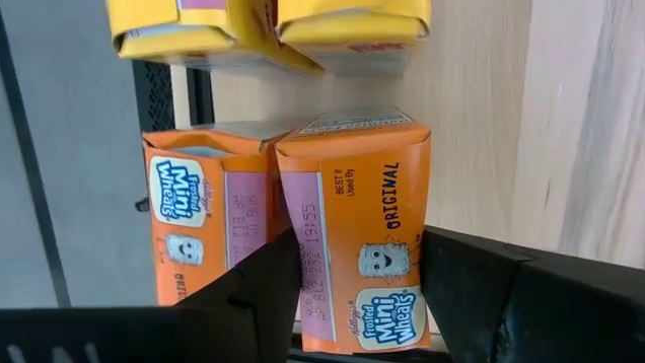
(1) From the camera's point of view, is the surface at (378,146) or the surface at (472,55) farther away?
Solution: The surface at (472,55)
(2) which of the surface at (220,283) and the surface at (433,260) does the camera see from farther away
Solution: The surface at (433,260)
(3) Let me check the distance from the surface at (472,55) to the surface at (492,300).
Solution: 168mm
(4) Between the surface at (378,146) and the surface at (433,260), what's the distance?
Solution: 34mm
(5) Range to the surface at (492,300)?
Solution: 63mm
